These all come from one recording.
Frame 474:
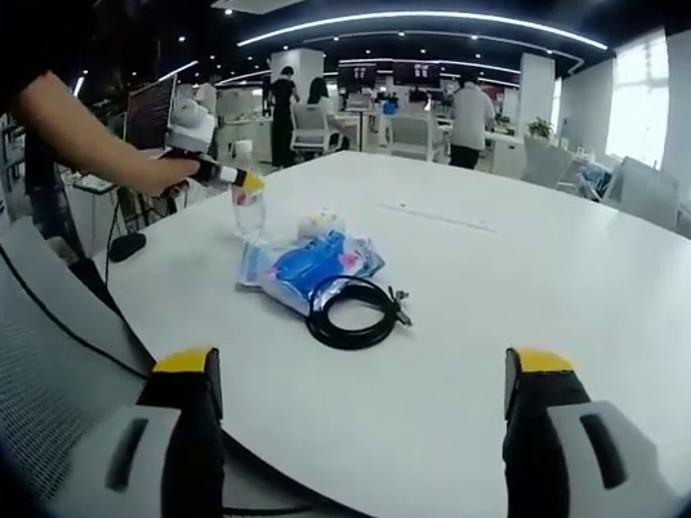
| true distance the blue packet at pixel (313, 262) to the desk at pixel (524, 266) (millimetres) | 373 |
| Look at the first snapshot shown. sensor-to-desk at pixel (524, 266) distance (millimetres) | 424 |
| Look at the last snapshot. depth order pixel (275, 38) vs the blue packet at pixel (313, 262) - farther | pixel (275, 38) |
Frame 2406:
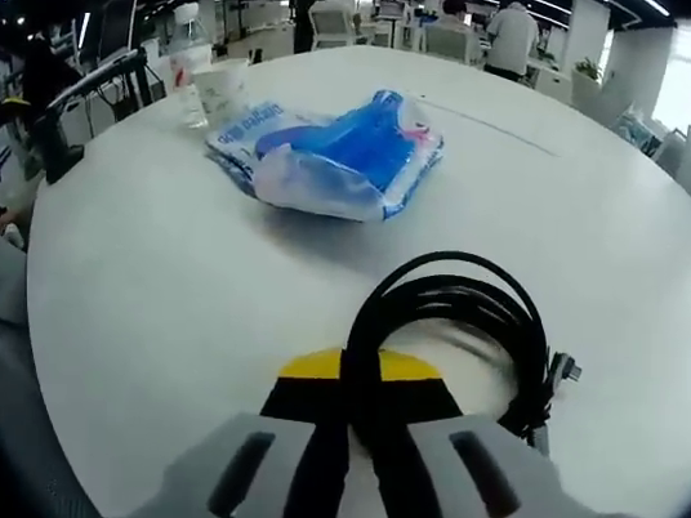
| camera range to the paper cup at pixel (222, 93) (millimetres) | 236 |
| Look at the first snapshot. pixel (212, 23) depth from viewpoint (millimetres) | 3006 |
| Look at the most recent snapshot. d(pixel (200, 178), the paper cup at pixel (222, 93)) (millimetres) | 105 |
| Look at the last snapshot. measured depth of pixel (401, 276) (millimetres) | 147 |
